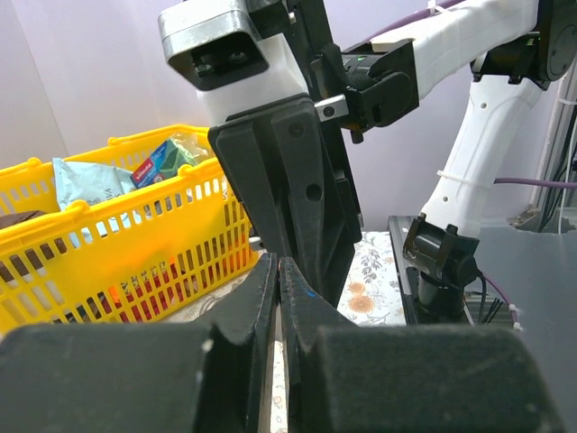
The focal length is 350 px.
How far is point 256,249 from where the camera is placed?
25.8 centimetres

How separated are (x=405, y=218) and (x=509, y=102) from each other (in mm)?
415

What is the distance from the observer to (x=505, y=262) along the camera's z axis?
619mm

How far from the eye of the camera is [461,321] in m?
0.499

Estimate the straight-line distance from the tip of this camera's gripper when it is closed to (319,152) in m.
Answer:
0.061

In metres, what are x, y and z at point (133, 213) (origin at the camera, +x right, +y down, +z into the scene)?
(-0.198, -0.009, 0.473)

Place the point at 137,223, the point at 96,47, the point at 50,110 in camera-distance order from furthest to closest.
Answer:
1. the point at 50,110
2. the point at 96,47
3. the point at 137,223

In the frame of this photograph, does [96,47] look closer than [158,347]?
No

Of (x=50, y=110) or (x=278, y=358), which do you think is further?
(x=50, y=110)

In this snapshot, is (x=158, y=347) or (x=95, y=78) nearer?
(x=158, y=347)

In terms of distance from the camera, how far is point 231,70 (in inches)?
6.67

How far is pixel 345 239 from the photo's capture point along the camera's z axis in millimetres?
220

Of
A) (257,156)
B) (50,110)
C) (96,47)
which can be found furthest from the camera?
(50,110)

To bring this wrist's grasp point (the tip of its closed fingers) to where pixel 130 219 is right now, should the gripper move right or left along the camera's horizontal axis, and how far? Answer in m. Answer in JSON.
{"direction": "left", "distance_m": 0.200}

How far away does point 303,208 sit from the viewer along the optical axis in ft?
0.593

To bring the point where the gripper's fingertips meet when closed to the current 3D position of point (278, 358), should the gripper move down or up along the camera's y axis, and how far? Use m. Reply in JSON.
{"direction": "down", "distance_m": 0.025}

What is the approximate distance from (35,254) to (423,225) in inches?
18.94

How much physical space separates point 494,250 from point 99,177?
0.754 metres

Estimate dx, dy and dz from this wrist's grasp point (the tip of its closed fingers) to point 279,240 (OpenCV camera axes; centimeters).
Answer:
(0.1, -0.7, 3.6)

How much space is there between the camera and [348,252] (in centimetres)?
22.2

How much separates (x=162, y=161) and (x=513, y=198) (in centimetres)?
70.9

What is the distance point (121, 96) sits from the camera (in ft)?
2.494

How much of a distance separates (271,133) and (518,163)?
697 millimetres

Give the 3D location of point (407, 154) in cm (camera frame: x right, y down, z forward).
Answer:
(26.0, -13.4, 73.0)

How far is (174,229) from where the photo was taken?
52.3 centimetres

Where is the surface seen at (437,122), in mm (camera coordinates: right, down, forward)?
(307, -191, 690)

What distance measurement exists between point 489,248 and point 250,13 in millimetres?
664
